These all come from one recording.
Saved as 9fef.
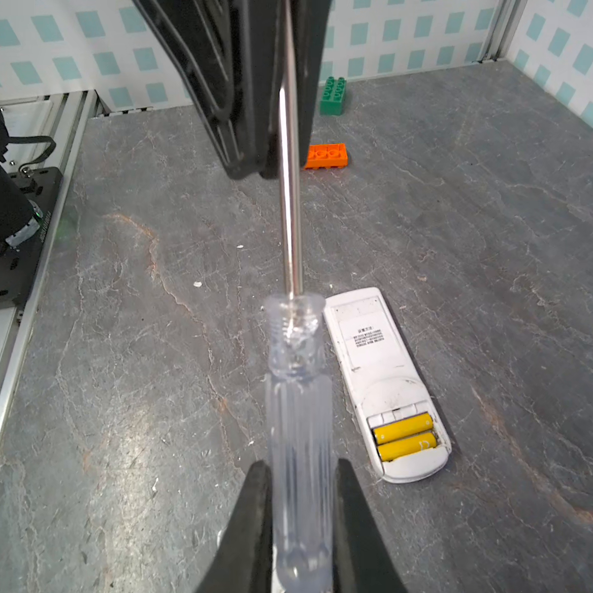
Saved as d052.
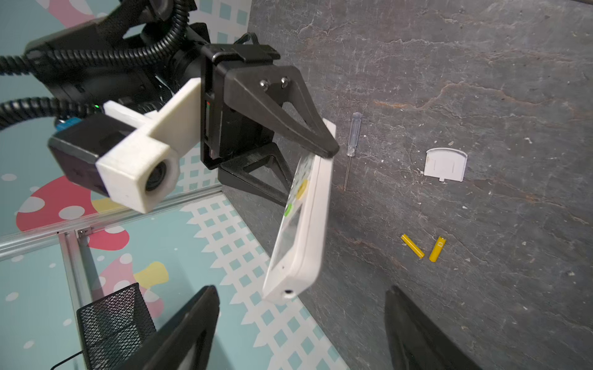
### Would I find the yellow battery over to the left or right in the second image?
right

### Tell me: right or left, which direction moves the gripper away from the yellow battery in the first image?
left

